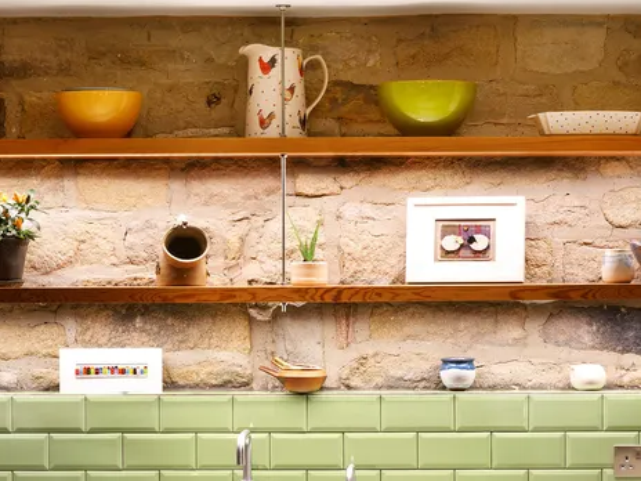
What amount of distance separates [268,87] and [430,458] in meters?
1.28

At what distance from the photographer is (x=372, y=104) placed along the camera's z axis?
161 inches

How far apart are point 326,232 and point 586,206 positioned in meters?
0.85

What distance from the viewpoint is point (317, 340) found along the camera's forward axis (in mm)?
4059

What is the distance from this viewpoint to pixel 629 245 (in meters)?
4.02

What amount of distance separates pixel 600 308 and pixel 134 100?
1.64m

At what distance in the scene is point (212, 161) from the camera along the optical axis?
4084mm

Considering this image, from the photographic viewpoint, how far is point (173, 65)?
4.09 m

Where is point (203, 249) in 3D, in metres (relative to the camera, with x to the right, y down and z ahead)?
(-0.37, 0.03, 3.92)

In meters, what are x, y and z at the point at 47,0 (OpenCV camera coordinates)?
(-0.83, -0.73, 3.83)

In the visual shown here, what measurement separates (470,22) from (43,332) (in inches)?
67.6

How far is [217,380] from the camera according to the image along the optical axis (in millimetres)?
4058

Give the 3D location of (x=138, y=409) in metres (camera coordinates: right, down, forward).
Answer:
(-0.58, 0.54, 3.95)

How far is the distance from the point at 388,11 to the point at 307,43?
0.28m

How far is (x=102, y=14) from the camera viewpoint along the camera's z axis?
4.05m

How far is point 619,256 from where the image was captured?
3.86 meters

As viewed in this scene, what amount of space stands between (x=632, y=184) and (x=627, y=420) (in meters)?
0.77

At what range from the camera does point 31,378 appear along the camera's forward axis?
160 inches
